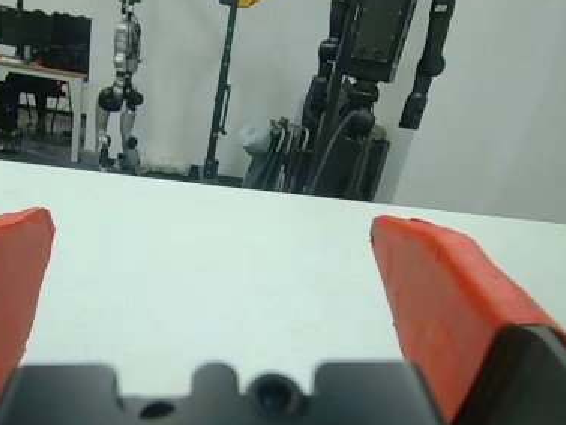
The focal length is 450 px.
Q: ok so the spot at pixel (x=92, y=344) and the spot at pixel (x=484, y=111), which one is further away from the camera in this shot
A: the spot at pixel (x=484, y=111)
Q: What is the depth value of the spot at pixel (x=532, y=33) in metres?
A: 3.27 metres
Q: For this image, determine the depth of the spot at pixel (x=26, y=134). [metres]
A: 3.45 metres
